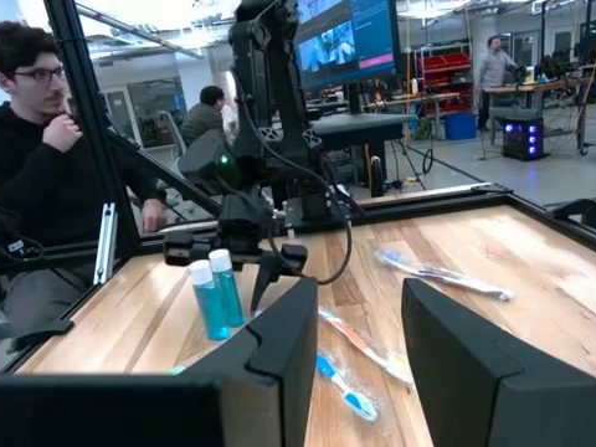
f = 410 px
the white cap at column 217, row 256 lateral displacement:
left: 12.4 centimeters
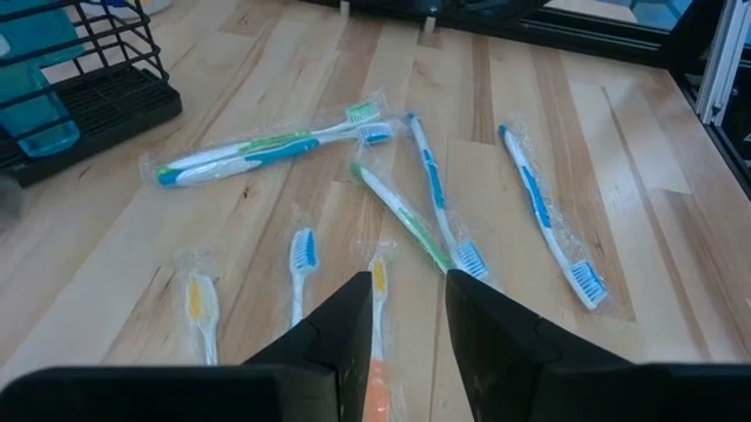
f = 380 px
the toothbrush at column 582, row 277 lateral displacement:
right: 12.4 centimeters
